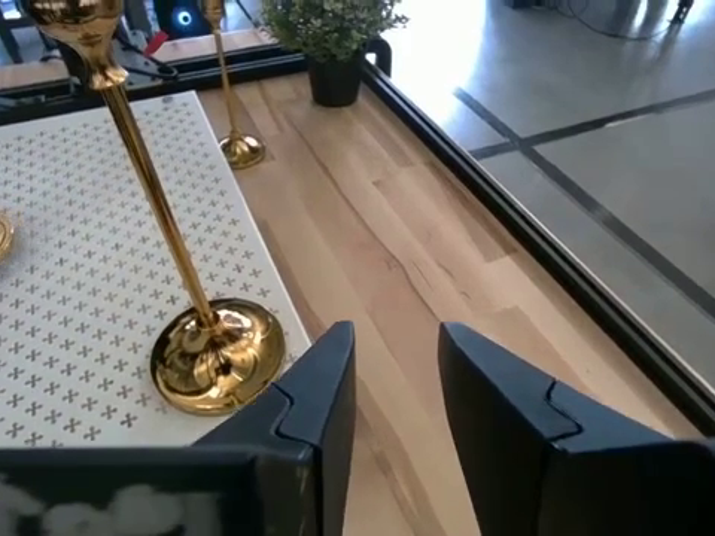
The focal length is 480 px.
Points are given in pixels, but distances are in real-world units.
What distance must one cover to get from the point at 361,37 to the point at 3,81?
517 mm

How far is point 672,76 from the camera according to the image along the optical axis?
2478 mm

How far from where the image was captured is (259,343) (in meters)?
0.240

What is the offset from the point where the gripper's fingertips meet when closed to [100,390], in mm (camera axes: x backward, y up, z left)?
(-124, -40, 135)

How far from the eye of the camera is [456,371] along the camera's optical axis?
0.303 feet

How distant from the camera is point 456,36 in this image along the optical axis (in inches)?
109.49

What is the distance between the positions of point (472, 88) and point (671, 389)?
88.22 inches

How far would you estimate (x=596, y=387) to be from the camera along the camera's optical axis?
393mm

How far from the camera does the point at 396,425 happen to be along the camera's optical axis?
36.8 centimetres

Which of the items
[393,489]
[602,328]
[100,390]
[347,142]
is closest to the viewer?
[100,390]

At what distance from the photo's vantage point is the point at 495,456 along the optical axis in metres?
0.076

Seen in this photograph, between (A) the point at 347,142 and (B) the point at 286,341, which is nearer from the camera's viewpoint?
(B) the point at 286,341

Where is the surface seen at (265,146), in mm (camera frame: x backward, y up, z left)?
(-612, 152, 115)

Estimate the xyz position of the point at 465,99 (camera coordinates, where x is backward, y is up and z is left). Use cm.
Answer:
(-231.0, 80.3, -51.3)

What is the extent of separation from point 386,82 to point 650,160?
1770 millimetres

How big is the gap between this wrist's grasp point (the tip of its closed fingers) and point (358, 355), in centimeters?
30.5

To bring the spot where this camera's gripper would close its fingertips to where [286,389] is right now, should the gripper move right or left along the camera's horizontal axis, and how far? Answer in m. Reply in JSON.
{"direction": "left", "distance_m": 0.022}

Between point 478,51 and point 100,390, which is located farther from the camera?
point 478,51

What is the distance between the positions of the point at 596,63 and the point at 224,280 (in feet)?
9.441

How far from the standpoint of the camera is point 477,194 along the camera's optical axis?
1.789 feet

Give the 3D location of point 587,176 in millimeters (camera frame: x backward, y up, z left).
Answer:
(-1919, 363, -912)

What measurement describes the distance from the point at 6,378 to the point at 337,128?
49.1cm

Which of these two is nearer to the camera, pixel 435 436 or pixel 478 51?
pixel 435 436

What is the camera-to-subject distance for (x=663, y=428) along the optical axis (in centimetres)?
37.1

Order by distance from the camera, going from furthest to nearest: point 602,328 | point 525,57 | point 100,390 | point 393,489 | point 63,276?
1. point 525,57
2. point 602,328
3. point 393,489
4. point 63,276
5. point 100,390

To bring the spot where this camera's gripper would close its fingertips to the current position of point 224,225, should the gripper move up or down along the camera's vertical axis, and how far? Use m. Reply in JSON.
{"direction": "up", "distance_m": 0.046}

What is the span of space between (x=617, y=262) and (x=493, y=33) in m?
1.807
